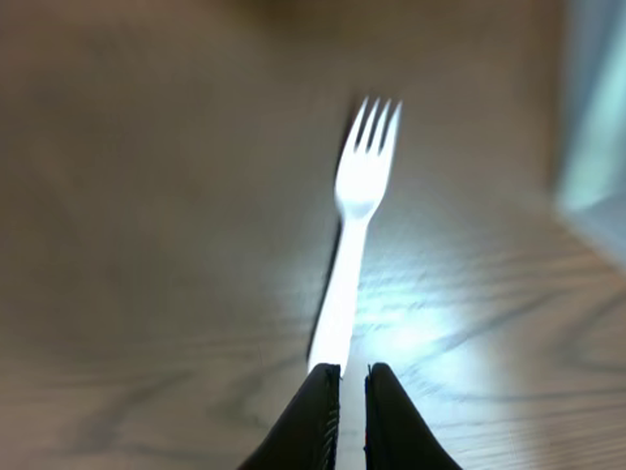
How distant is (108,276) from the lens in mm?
247

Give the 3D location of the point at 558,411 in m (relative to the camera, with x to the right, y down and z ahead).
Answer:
(0.159, 0.115, 0.261)

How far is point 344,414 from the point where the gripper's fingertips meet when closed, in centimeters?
19.2

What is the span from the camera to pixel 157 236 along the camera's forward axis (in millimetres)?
238

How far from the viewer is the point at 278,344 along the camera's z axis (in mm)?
255

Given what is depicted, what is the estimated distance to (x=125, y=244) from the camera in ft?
0.787

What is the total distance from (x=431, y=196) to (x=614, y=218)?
0.104 meters

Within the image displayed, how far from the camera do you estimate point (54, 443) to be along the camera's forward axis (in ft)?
0.943

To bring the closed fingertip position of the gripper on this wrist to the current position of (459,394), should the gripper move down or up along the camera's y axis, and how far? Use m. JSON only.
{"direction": "down", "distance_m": 0.067}

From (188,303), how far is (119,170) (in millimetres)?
82

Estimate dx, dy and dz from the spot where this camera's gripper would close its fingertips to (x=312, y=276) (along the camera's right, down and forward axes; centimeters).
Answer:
(-0.6, -1.1, 14.5)

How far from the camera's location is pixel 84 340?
0.261 meters

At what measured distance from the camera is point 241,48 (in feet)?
0.671

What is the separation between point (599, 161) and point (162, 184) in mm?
230

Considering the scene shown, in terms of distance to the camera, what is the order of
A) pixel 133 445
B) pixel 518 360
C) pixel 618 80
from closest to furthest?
pixel 618 80 < pixel 518 360 < pixel 133 445

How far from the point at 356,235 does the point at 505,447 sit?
182mm

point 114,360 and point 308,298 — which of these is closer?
point 308,298

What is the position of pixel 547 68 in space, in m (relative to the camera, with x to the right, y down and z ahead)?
(0.115, -0.081, 0.198)

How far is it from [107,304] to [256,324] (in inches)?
3.39

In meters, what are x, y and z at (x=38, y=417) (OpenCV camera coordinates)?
(-0.175, 0.116, 0.281)

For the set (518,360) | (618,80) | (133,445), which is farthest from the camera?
(133,445)

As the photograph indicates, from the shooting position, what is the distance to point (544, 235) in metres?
0.225

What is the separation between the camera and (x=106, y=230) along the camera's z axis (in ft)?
0.781

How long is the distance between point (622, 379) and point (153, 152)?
30.9 cm

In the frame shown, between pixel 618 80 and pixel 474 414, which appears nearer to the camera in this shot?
pixel 618 80

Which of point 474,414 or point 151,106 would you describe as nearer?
point 151,106

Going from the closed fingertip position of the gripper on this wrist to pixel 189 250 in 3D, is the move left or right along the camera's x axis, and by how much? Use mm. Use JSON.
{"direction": "left", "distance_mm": 74}
